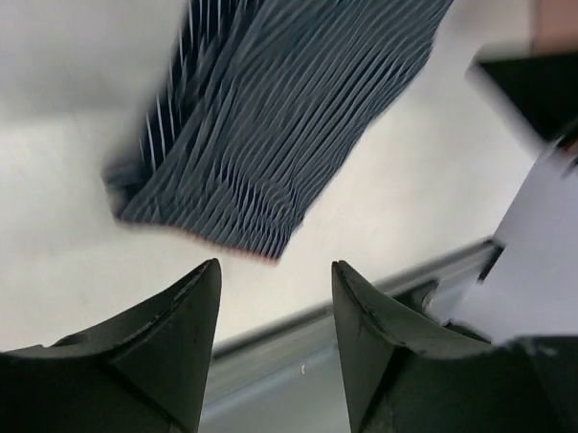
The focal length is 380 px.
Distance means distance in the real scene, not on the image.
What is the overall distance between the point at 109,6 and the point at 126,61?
0.025m

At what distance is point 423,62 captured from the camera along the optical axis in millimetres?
311

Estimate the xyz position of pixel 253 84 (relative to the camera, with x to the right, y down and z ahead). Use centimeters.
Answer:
(-2.2, -8.1, 23.3)

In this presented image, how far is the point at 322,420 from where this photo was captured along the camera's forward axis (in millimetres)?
701

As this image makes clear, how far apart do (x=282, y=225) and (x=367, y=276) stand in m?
0.200

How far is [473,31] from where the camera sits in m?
0.331

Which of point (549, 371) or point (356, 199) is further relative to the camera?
point (356, 199)

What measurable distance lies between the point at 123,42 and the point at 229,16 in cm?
5.7

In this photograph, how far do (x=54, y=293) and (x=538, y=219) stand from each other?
76.0 centimetres

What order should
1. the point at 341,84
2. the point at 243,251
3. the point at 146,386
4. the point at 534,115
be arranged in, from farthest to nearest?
1. the point at 243,251
2. the point at 341,84
3. the point at 534,115
4. the point at 146,386

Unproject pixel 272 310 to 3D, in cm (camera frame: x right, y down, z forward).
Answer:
(-1.7, 9.7, 38.9)

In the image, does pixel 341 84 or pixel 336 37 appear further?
pixel 341 84

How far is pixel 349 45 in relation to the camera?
259 mm

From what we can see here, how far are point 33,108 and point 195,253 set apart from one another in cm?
14.3

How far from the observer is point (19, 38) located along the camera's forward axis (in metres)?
0.160

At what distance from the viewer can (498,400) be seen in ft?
0.120

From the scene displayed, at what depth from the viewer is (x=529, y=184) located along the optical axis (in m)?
0.653

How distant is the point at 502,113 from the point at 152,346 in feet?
1.615

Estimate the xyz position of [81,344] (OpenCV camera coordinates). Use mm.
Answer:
(-38, 24, 68)

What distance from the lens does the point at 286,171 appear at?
291 millimetres

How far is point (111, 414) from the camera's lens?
0.198 ft

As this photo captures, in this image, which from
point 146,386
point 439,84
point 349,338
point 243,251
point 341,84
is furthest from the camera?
point 439,84

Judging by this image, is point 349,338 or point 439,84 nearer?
point 349,338
